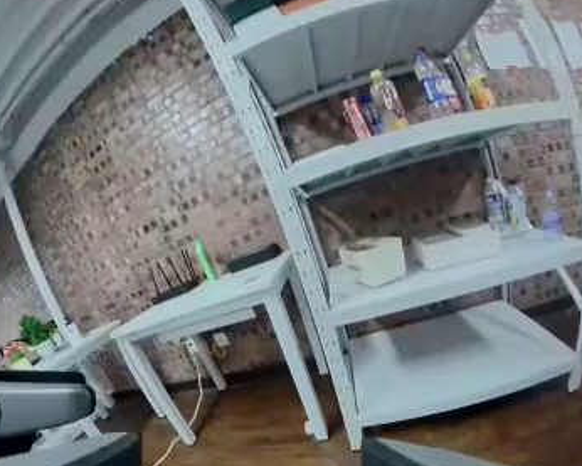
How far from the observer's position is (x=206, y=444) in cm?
93.6

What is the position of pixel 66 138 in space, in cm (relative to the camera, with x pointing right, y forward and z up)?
(-152.4, 144.8, 79.4)

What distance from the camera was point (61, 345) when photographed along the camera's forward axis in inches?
40.37

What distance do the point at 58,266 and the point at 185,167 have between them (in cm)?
144.7

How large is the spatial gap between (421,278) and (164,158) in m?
1.399

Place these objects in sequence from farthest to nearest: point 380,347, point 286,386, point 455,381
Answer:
1. point 286,386
2. point 380,347
3. point 455,381

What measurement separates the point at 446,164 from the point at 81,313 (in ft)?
8.808

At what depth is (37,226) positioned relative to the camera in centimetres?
156.9

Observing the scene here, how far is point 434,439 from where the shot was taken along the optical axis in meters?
0.689

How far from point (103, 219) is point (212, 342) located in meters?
1.129

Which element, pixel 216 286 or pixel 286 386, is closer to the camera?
pixel 216 286

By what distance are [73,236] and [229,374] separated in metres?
1.572

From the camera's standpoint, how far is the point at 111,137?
1.408 meters

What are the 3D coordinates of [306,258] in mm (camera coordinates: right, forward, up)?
(45, 714, -68)

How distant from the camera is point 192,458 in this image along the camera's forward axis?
0.849m

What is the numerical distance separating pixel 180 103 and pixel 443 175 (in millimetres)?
1381

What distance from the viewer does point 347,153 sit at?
677 mm

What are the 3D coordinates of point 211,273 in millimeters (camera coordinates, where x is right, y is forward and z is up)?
(-405, 1244, -194)

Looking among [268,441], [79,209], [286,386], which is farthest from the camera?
[79,209]

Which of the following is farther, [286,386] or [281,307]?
[286,386]

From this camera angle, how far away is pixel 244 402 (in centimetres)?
122.9

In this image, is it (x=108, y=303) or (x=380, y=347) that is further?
(x=108, y=303)

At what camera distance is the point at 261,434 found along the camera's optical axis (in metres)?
0.946
